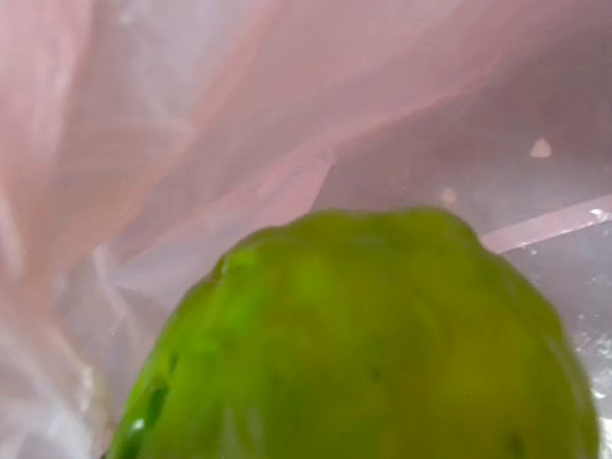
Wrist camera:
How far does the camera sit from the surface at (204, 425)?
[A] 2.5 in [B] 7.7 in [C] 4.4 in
A
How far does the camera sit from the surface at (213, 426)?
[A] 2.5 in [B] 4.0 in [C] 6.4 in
A
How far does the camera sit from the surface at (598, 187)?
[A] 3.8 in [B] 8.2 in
B
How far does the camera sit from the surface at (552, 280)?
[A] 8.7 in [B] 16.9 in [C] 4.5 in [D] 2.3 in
A
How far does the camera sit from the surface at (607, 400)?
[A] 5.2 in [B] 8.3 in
B
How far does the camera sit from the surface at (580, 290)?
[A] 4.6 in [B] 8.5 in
B
